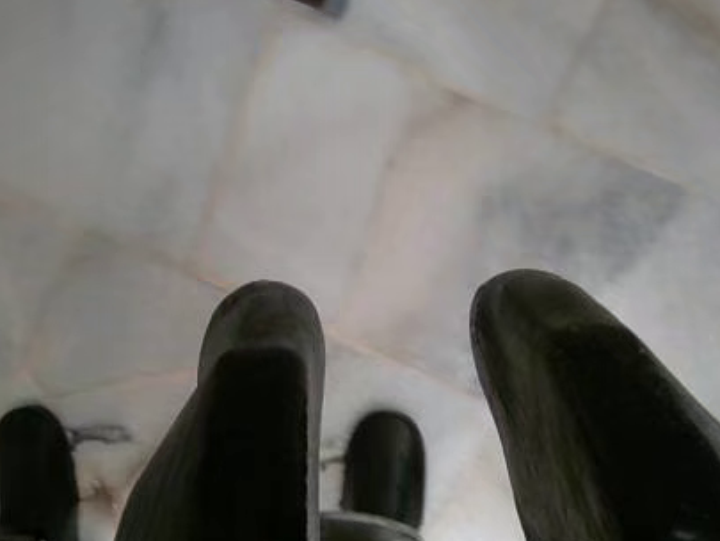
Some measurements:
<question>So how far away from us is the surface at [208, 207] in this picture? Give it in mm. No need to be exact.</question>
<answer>668 millimeters</answer>
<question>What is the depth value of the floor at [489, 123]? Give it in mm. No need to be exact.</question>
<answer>676 millimeters</answer>
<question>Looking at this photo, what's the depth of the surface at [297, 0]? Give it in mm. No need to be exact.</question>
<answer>678 millimeters</answer>
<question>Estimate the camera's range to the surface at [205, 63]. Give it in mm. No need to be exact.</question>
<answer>675 millimeters</answer>
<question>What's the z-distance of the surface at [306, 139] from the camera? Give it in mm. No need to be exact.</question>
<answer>674 millimeters</answer>
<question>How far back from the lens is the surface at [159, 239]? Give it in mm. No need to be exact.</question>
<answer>665 millimeters</answer>
